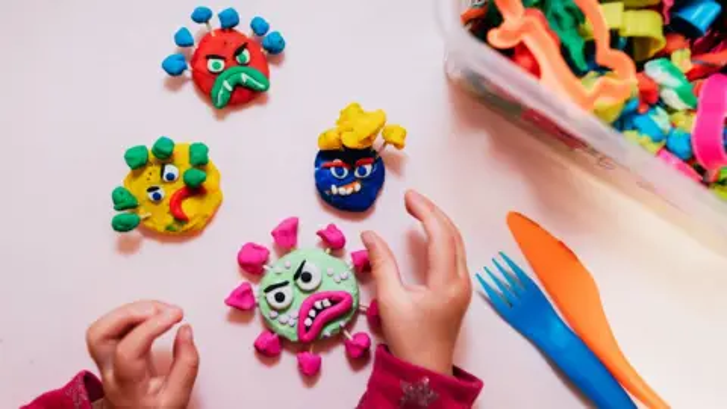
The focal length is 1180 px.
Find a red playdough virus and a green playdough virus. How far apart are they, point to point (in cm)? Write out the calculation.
Red playdough virus: at (227, 58), depth ≈ 73.3 cm
Green playdough virus: at (312, 288), depth ≈ 70.1 cm
Offset across the image ≈ 15.0 cm
Depth offset = 73.3 - 70.1 = 3.2 cm
Total distance = √(offset across the image² + depth offset²) = √(15.0² + 3.2²) = 15.3 cm
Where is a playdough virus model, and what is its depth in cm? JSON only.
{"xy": [305, 294], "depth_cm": 70.3}
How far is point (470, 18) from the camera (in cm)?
70.9
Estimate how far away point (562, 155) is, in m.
0.753
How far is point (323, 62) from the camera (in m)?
0.754
